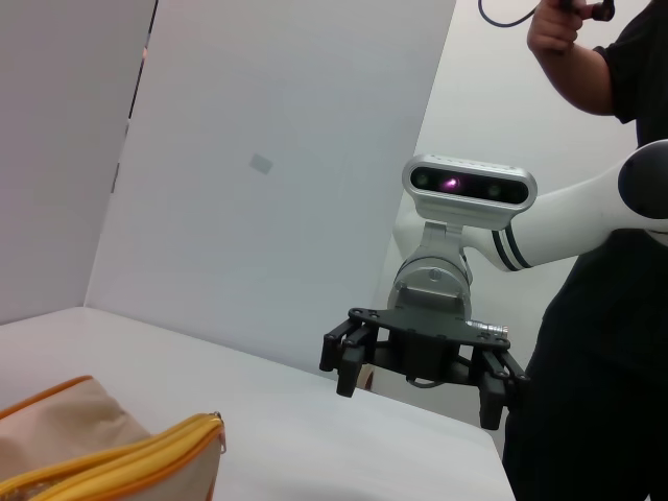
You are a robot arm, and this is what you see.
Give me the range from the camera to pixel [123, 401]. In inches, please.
25.2 in
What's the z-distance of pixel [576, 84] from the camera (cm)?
93.3 cm
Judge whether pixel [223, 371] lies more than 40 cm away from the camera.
Yes
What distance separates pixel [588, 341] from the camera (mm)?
874 mm
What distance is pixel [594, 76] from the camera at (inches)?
36.5 in
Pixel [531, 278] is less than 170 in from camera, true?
Yes
